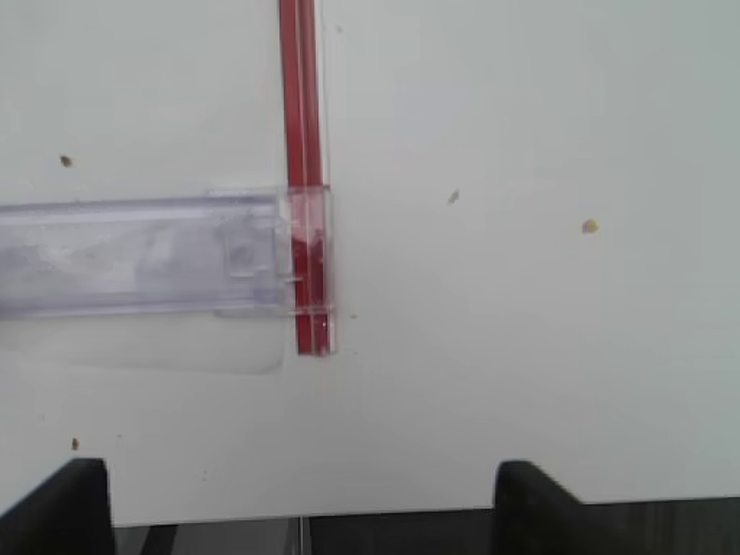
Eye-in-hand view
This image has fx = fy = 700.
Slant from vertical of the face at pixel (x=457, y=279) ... 90°
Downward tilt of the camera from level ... 78°
